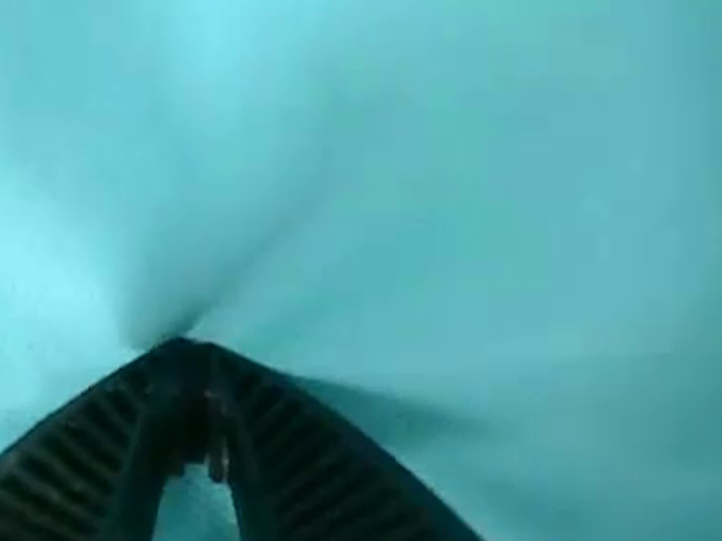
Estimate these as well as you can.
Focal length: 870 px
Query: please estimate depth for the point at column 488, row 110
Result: 11.6 cm
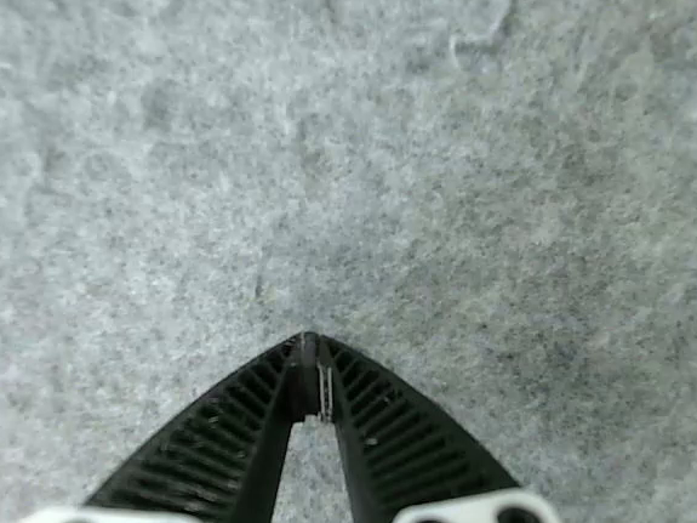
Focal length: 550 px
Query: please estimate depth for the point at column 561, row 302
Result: 12.1 cm
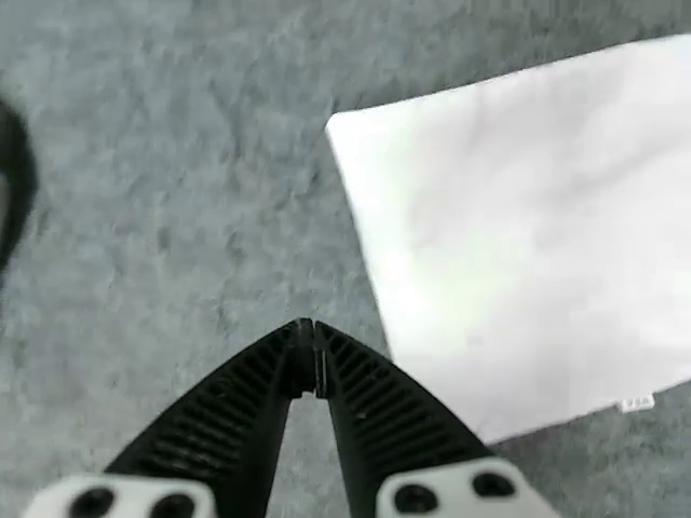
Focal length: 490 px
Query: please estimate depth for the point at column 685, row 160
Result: 21.1 cm
